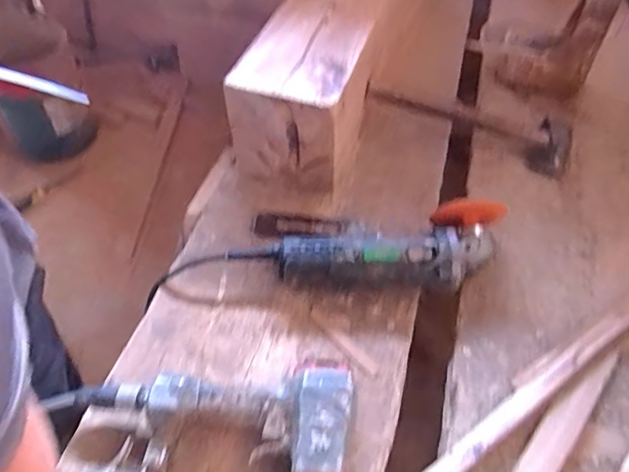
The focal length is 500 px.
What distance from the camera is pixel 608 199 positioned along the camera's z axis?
70.4 cm

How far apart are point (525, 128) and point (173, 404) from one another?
641 millimetres

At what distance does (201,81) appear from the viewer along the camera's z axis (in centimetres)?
207.5

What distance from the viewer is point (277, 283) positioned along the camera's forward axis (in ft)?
2.02

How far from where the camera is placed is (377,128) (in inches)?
31.67

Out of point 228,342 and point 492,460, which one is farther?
point 228,342

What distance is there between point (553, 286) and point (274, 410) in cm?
38.8

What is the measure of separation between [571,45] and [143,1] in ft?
6.17

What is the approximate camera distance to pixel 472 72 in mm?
812

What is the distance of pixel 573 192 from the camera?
2.359ft

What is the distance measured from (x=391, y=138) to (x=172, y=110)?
152.1 centimetres

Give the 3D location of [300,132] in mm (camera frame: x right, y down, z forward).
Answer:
(-18, -136, 657)

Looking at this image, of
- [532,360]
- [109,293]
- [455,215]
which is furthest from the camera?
[109,293]

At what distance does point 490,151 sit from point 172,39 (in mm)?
1796

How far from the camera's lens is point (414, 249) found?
1.913 feet

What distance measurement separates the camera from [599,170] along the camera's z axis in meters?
0.74

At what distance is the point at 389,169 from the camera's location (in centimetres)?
80.9

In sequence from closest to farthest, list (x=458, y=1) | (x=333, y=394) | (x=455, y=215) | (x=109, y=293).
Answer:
1. (x=333, y=394)
2. (x=455, y=215)
3. (x=458, y=1)
4. (x=109, y=293)

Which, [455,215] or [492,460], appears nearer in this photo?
[492,460]

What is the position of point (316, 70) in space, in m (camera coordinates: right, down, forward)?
(0.002, -0.222, 0.668)

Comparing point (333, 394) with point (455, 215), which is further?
point (455, 215)

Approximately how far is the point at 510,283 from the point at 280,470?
14.68 inches

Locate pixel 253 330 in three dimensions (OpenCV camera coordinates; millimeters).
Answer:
(-70, 109, 581)
